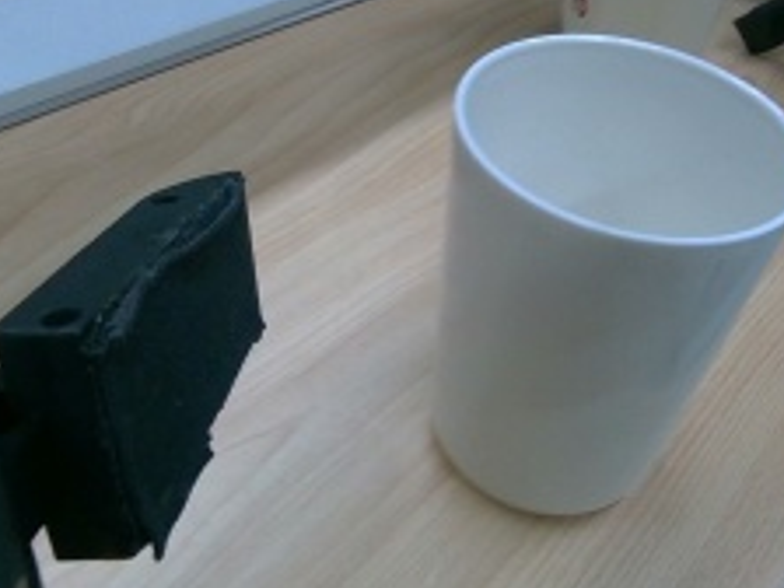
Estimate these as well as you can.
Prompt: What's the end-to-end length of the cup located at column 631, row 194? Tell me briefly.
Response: Looks like 116 millimetres.

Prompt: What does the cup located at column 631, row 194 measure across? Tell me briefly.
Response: It measures about 61 millimetres.

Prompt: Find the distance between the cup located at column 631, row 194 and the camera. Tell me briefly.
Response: Around 197 millimetres.

